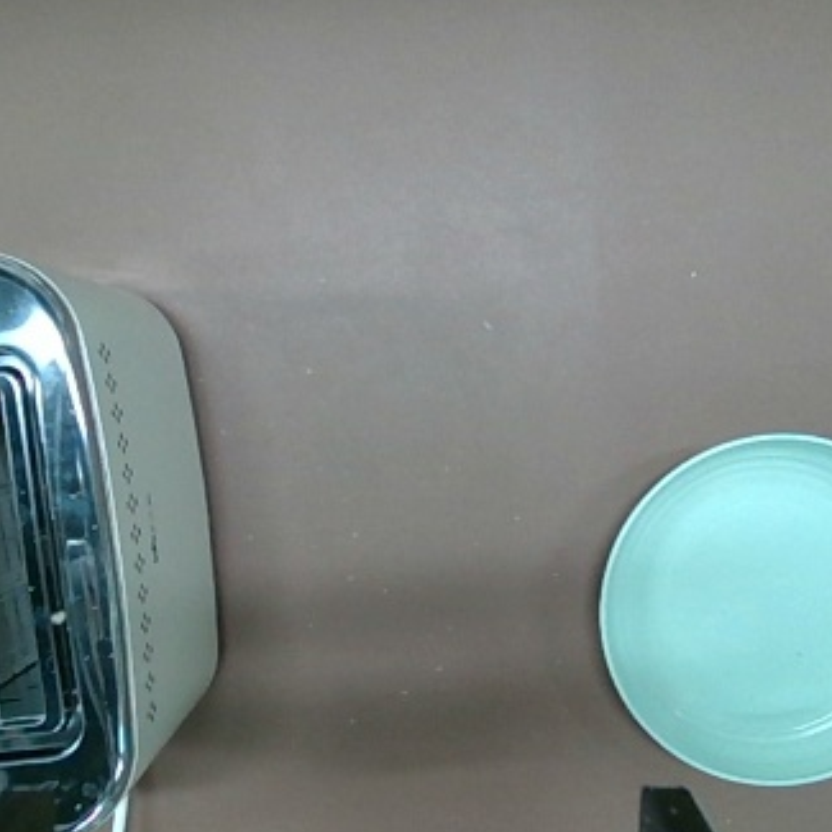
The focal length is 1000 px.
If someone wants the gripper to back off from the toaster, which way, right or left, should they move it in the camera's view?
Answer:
Right.
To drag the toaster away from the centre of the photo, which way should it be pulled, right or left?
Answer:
Left.
